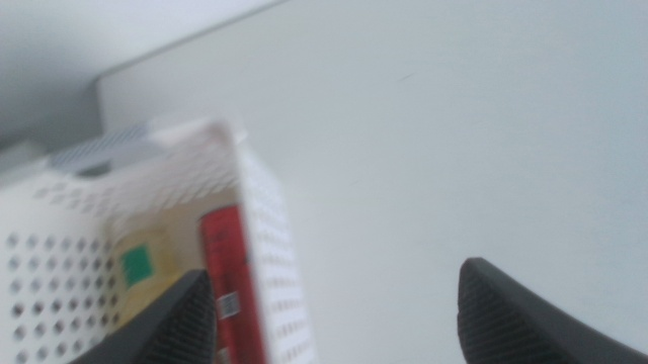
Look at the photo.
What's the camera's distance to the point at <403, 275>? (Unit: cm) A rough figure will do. 38 centimeters, roughly.
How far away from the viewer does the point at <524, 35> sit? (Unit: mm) About 403 millimeters from the camera.
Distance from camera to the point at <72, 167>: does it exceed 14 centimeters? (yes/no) Yes
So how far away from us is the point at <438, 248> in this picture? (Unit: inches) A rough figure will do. That's 15 inches.
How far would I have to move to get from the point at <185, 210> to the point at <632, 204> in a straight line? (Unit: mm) My estimate is 378 millimeters.
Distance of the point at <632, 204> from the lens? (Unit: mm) Close to 356 millimeters.
